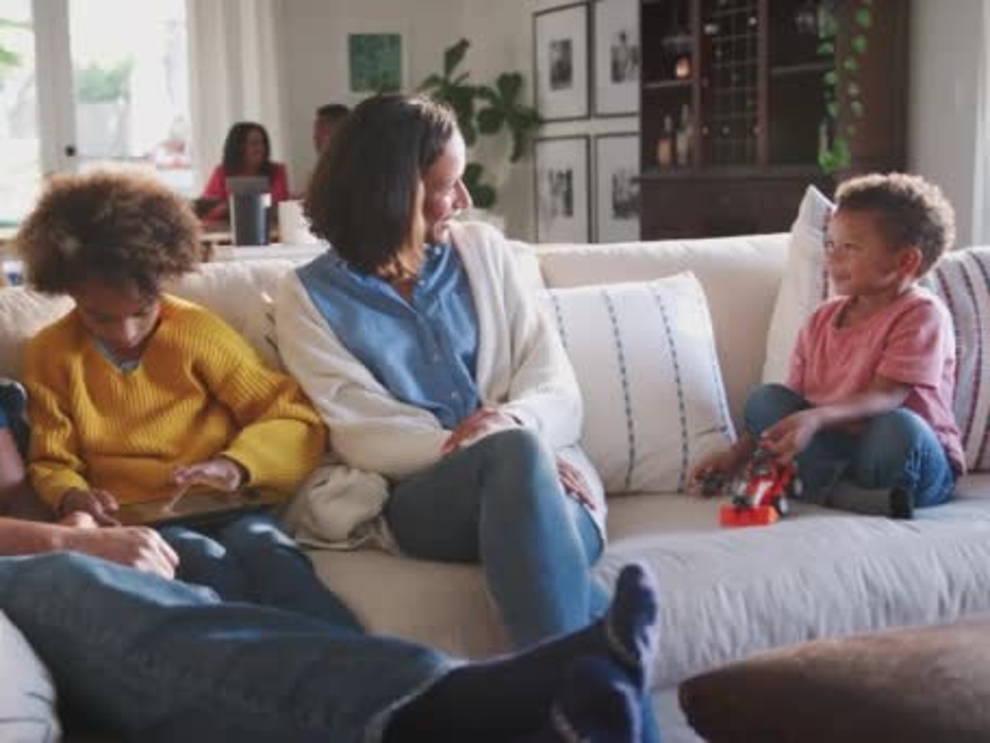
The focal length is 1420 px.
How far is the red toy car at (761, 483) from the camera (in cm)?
221.8
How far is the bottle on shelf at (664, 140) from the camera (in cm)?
594.5
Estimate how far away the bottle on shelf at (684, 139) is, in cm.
583.2
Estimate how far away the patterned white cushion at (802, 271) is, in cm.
259.4
